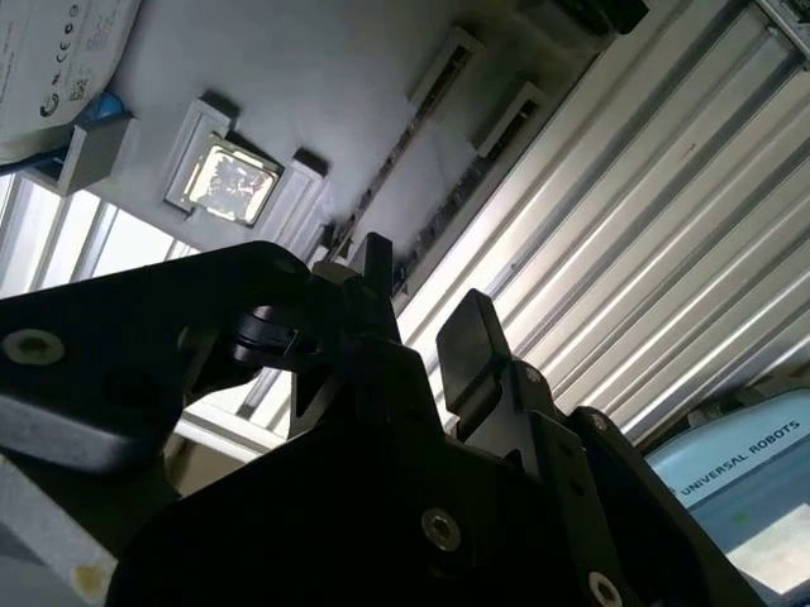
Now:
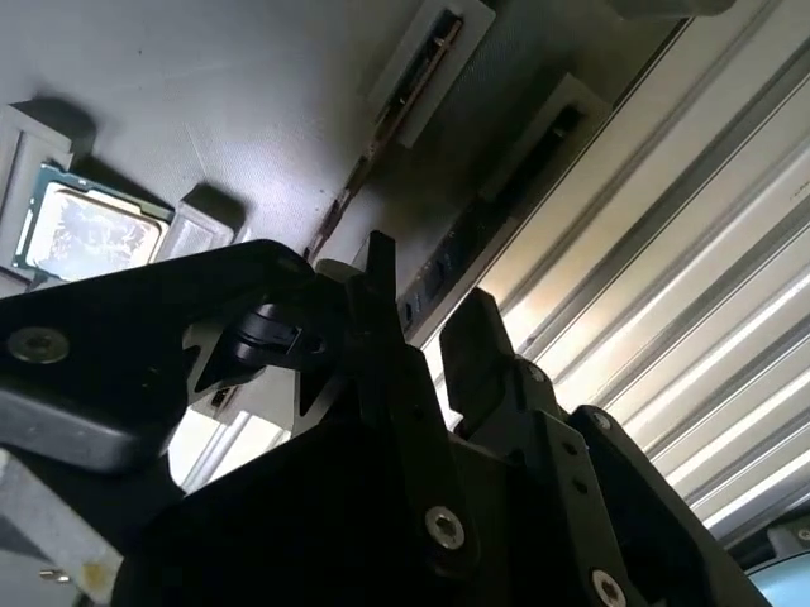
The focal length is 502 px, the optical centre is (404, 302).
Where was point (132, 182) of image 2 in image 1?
[258, 148]
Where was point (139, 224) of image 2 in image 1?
[262, 174]
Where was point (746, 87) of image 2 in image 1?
[644, 89]
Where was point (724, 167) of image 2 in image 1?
[635, 140]
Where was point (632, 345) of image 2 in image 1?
[582, 265]
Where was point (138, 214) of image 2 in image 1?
[261, 168]
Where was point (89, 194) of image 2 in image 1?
[234, 153]
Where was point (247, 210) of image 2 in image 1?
[329, 166]
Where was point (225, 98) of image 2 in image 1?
[322, 94]
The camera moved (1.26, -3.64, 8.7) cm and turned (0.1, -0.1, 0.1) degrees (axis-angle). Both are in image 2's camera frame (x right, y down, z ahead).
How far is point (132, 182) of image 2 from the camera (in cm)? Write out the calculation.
Same point in image 1: (258, 148)
Lens distortion: small
Corrected for the turn = (258, 148) rotated by (-0.1, 0.1, -0.1) degrees = (259, 149)
Shift in x = 259 − 132 = 127 px
Pixels from centre = 259 − 404 = -145 px
Depth = (focal length × move right − pixels from centre × move ahead) / shift = (502 × 1.26 − (-145) × 8.7) / 127 = (632.52 − (-1261.5)) / 127 = 1894.02 / 127 = 14.9 cm
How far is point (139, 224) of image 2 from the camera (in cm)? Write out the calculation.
Same point in image 1: (262, 174)
Lens distortion: small
Corrected for the turn = (262, 174) rotated by (-0.1, 0.1, -0.1) degrees = (263, 175)
Shift in x = 263 − 139 = 124 px
Pixels from centre = 263 − 404 = -141 px
Depth = (focal length × move right − pixels from centre × move ahead) / shift = (502 × 1.26 − (-141) × 8.7) / 124 = (632.52 − (-1226.7)) / 124 = 1859.22 / 124 = 15.0 cm
